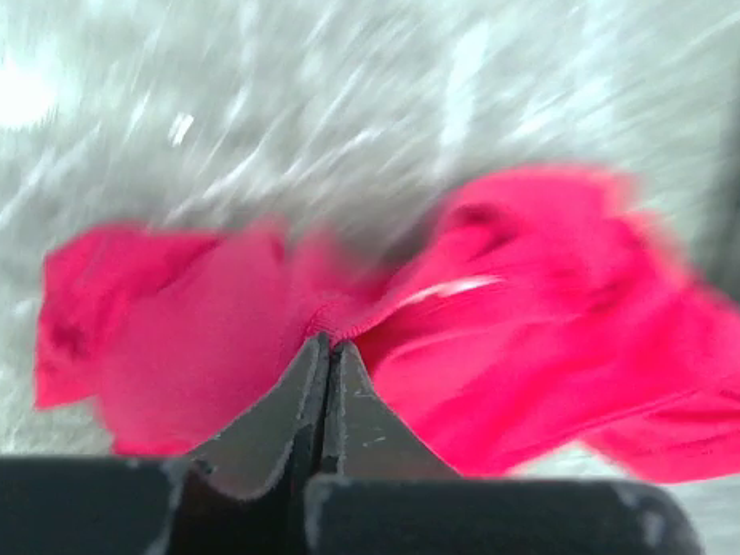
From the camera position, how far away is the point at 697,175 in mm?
466

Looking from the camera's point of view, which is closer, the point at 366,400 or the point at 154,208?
the point at 366,400

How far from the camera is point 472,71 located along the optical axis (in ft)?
1.156

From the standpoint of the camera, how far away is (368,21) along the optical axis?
316mm

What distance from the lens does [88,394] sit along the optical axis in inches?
10.72

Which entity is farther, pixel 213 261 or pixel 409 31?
pixel 409 31

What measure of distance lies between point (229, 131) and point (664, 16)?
31.0cm

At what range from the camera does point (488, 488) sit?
33 millimetres

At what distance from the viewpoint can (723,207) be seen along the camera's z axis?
1.590 ft

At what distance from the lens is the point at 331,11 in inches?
12.05

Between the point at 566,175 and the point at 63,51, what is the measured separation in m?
0.284

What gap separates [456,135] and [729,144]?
0.257 meters

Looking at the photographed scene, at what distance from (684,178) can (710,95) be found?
0.063 metres

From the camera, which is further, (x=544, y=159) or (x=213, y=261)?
(x=544, y=159)

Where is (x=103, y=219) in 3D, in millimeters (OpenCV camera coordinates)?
(-117, -25, 272)

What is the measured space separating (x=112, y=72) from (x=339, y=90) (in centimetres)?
10.8

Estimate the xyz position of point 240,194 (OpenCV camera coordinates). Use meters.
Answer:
(-0.062, -0.040, 0.301)

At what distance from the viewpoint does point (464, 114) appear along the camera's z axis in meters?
0.355

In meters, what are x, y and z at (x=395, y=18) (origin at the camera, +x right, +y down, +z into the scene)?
(0.013, -0.134, 0.323)

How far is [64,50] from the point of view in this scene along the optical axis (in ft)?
0.830

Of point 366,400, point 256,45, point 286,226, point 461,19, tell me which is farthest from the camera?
point 461,19

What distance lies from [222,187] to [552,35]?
0.221 metres

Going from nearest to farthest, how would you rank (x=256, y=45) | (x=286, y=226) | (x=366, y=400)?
(x=366, y=400)
(x=256, y=45)
(x=286, y=226)
